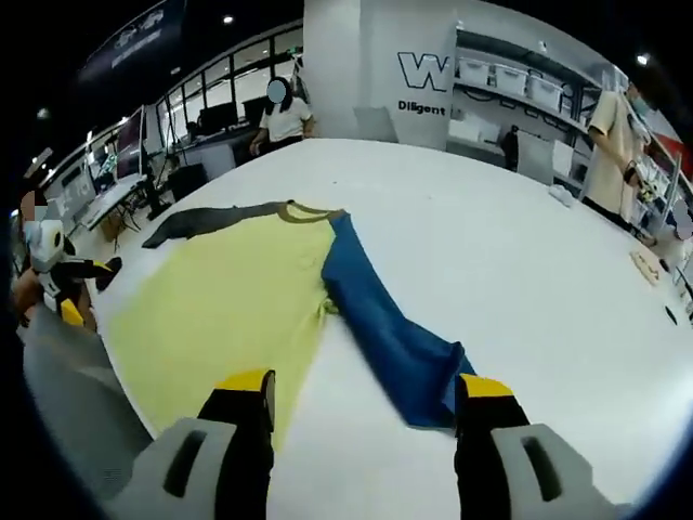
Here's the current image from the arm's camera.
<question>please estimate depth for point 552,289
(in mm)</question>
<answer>Around 272 millimetres.</answer>
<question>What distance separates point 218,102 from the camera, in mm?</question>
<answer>It's 2863 millimetres away.</answer>
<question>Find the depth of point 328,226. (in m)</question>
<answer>0.369 metres from the camera.</answer>
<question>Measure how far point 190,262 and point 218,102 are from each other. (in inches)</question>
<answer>Somewhere around 189.4 inches.</answer>
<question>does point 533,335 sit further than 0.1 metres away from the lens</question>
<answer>Yes</answer>
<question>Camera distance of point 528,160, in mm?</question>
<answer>1139 millimetres from the camera.</answer>
